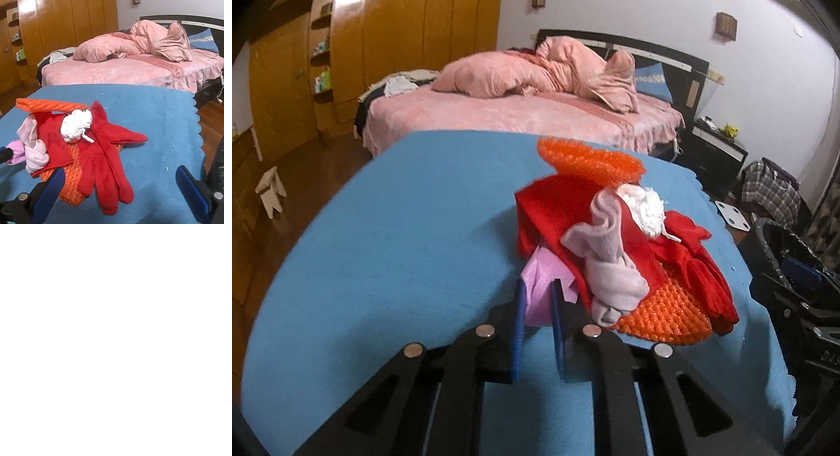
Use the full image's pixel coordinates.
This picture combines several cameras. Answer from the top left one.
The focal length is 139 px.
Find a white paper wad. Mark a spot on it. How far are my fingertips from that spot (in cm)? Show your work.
Where the fingertips would meet: at (121, 165), depth ≈ 12.9 cm
White paper wad: at (75, 127), depth ≈ 20.2 cm
Forward = object depth − fingertip depth = 20.2 − 12.9 = 7.3 cm
Right of the fingertips ≈ -6.9 cm
Down from the fingertips ≈ -3.7 cm
Straight-line distance = √(forward² + right² + down²) = √(7.3² + (-6.9)² + (-3.7)²) = 10.7 cm
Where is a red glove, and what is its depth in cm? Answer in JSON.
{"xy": [107, 165], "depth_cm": 17.1}
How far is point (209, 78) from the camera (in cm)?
105.6
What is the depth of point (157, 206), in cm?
14.4
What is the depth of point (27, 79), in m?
2.46
